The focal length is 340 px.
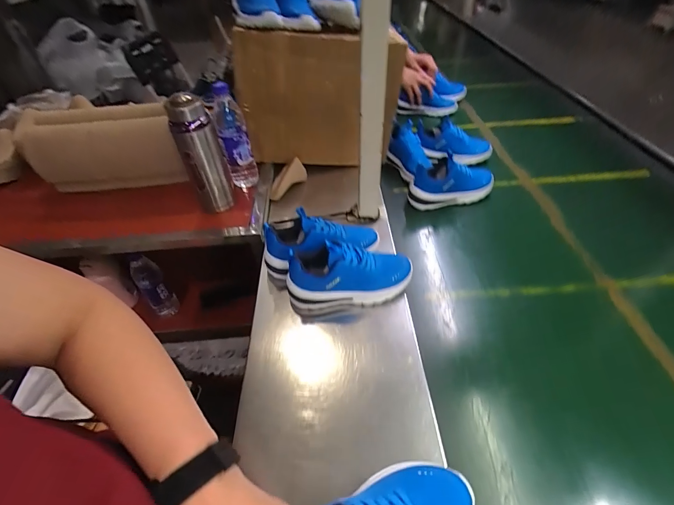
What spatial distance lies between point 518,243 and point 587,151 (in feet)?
2.00

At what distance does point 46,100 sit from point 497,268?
6.266ft

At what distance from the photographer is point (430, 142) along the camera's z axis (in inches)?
37.46

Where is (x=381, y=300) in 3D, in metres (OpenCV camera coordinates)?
(0.076, 0.081, 0.576)

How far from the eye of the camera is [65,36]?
1560 mm

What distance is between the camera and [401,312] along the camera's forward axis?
22.74 inches

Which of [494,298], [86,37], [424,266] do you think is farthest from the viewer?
[86,37]

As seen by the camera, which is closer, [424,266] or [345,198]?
[424,266]

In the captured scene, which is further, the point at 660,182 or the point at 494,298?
the point at 660,182

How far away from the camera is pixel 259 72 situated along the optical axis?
0.77 meters

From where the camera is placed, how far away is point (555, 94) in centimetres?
112.7

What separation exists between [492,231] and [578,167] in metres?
0.59

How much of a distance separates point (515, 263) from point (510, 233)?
88 mm

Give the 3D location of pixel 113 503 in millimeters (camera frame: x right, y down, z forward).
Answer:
(-140, 157, 211)

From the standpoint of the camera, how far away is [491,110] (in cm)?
128.7

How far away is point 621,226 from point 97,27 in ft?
9.47

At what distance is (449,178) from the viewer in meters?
0.79

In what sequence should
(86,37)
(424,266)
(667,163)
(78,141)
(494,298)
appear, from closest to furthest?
1. (494,298)
2. (424,266)
3. (78,141)
4. (667,163)
5. (86,37)

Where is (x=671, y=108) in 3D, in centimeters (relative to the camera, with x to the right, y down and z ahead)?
(112.2, -48.6, 113.1)

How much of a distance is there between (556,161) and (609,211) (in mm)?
247

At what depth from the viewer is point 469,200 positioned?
81.8 centimetres

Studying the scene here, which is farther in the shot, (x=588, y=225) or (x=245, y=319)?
(x=588, y=225)

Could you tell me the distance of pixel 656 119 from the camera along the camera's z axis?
1.19 meters
